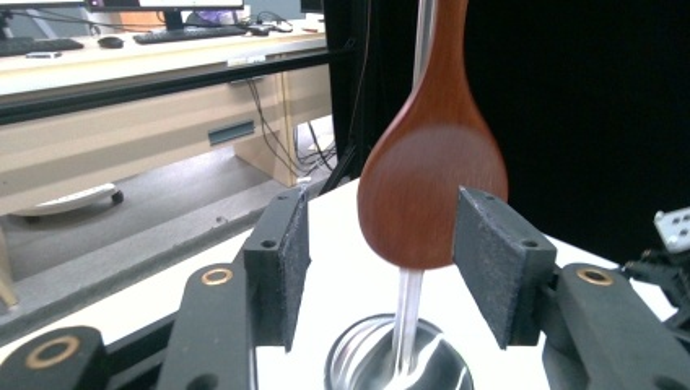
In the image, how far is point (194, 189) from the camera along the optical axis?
1754 mm

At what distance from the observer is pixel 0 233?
143.4 cm

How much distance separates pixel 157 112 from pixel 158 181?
0.69 meters

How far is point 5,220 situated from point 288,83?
138.2cm

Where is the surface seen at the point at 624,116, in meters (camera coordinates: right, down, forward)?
(0.781, -0.222, 0.981)

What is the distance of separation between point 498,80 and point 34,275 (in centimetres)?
177.0

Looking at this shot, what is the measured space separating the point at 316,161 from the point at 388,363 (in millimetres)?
1575

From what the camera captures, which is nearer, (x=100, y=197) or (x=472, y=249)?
(x=472, y=249)

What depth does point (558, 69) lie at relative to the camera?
103.8 cm

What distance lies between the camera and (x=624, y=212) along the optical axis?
3.605 ft

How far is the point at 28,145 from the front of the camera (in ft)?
3.44

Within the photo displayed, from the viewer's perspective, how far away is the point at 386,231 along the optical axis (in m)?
0.18

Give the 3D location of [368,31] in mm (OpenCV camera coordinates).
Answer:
(79, -553, 1188)

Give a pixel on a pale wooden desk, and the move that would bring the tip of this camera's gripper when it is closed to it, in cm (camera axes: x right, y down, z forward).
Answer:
(121, 138), offset (-77.9, -20.1, 109.1)

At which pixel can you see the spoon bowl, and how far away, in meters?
(430, 187), 0.171 meters

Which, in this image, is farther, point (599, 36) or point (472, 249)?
point (599, 36)

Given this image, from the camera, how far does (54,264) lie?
4.298 feet

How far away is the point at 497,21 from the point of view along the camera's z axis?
1093 mm

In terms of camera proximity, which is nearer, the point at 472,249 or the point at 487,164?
the point at 472,249
